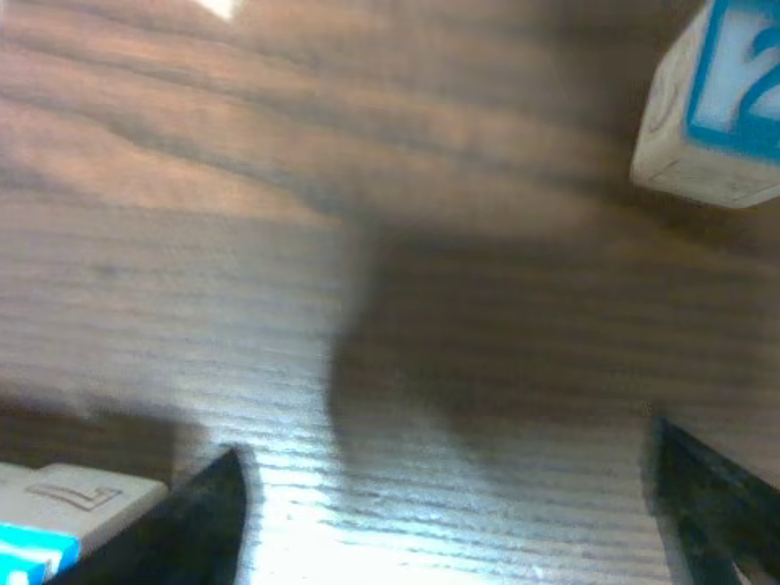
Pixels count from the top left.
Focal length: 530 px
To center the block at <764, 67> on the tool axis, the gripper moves 2 in to the right and 3 in up.
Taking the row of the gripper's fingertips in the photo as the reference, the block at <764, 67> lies above it.
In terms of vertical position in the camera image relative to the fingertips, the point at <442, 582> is further down.
